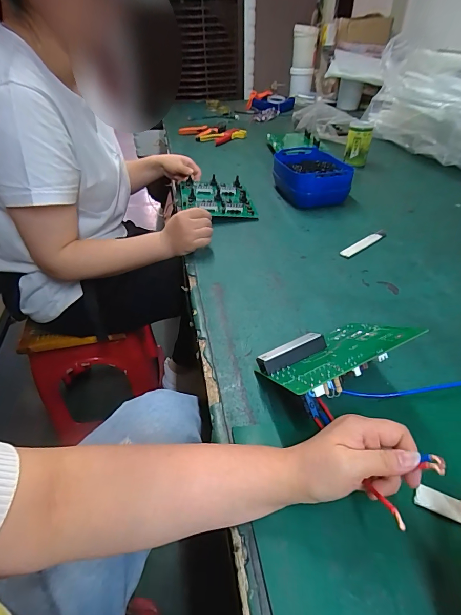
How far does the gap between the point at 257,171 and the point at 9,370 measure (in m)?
1.230

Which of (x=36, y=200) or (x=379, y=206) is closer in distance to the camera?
(x=36, y=200)

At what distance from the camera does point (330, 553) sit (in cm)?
30.0

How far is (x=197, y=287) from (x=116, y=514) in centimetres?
38.0

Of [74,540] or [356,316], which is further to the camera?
[356,316]

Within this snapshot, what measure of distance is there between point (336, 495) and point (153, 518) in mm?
151

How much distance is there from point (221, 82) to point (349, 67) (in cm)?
75.9

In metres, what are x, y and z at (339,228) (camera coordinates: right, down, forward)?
(0.235, -0.169, 0.748)

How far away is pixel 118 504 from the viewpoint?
0.282m

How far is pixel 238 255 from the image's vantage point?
677mm

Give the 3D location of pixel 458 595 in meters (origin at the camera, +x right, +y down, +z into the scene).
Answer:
(0.183, 0.230, 0.279)

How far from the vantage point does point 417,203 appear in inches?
33.21

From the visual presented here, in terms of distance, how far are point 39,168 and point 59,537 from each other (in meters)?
0.519

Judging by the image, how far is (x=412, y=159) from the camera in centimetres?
108.0

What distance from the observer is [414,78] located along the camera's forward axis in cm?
109.5

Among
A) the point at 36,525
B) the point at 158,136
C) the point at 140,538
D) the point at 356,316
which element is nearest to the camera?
the point at 36,525

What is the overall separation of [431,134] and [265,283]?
2.712 feet

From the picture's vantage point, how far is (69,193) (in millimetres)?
598

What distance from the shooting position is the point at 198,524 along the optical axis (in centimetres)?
29.7

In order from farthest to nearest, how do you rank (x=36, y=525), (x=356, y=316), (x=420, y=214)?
(x=420, y=214) → (x=356, y=316) → (x=36, y=525)

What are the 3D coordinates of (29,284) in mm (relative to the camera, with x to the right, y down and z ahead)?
(-417, -48, 723)

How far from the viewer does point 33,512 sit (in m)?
0.260

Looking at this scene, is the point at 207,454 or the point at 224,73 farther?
the point at 224,73
